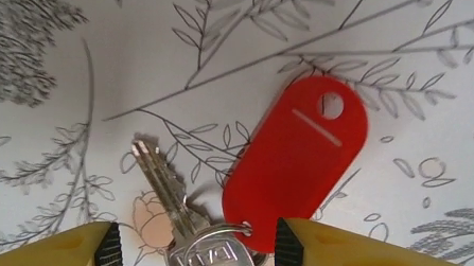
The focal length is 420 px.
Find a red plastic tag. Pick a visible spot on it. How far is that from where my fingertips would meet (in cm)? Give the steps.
Where the fingertips would meet: pixel (198, 238), depth ≈ 9.3 cm
Red plastic tag: pixel (301, 149), depth ≈ 10.3 cm
Forward = object depth − fingertip depth = 10.3 − 9.3 = 1.0 cm
Right of the fingertips ≈ 2.6 cm
Down from the fingertips ≈ -1.8 cm
Straight-line distance = √(forward² + right² + down²) = √(1.0² + 2.6² + (-1.8)²) = 3.3 cm
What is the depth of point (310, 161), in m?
0.10
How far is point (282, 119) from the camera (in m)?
0.10
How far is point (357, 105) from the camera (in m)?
0.10
